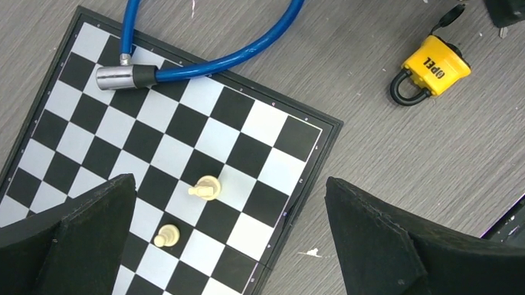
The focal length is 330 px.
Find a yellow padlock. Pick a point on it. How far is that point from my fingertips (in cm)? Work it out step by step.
Where the fingertips would meet: at (228, 181), depth ≈ 14.9 cm
Yellow padlock: at (437, 66), depth ≈ 29.9 cm
Forward = object depth - fingertip depth = 29.9 - 14.9 = 15.0 cm
Right of the fingertips ≈ 18.7 cm
Down from the fingertips ≈ -8.6 cm
Total distance = √(forward² + right² + down²) = √(15.0² + 18.7² + (-8.6)²) = 25.5 cm
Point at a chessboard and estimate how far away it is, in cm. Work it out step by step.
Location: (177, 132)
Edge pixels: (22, 128), (280, 247)
Size in the image = √((280 - 22)² + (247 - 128)²) = 284 px
Real size ≈ 31.3 cm
Distance = focal length × real size / size in the image = 330 × 31.3 / 284 = 36.4 cm
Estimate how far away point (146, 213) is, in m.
0.343
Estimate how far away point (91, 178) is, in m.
0.356
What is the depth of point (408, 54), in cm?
32.9
